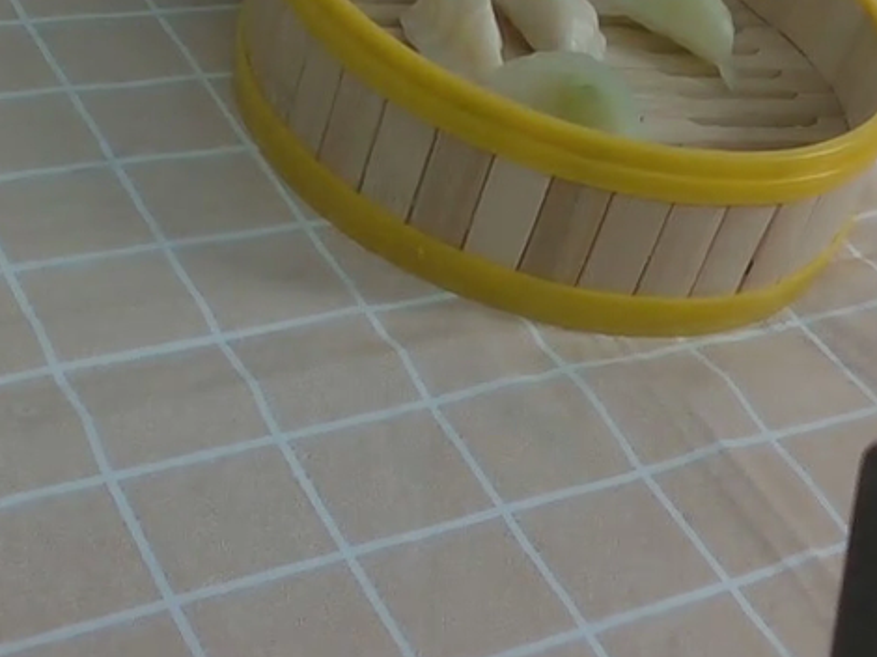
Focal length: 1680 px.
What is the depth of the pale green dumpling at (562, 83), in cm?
56.8
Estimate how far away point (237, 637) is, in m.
0.401
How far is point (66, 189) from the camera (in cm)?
52.2
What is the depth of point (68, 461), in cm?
43.2
